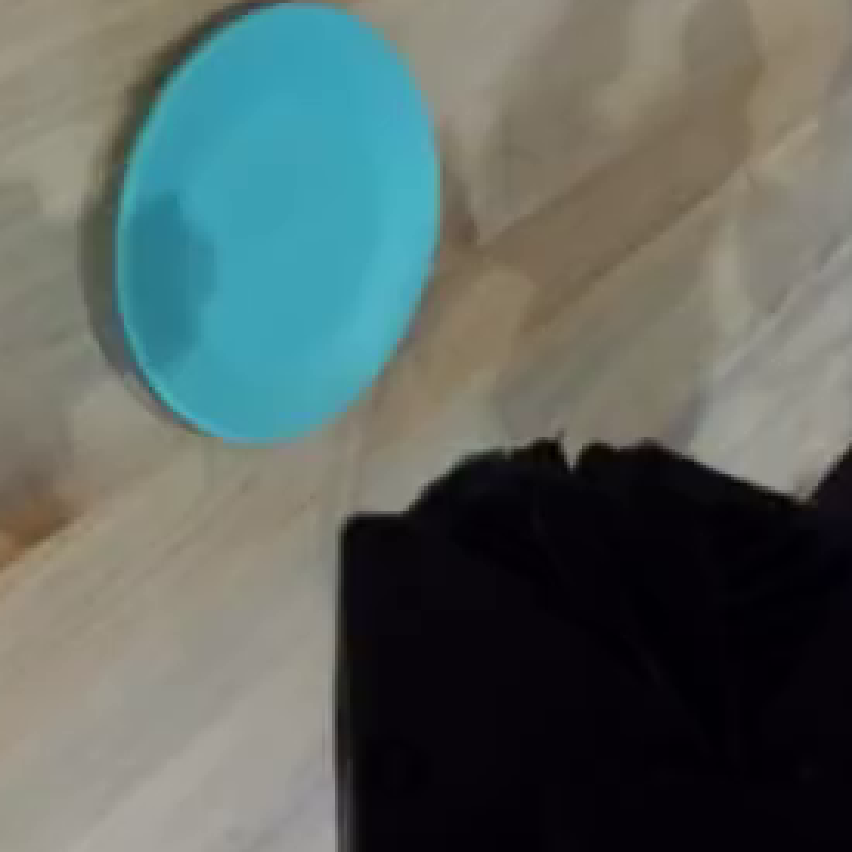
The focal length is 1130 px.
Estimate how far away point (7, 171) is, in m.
0.243
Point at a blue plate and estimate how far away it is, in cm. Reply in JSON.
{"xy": [277, 215], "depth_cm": 29.7}
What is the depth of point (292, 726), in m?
0.368
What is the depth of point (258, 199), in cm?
29.1
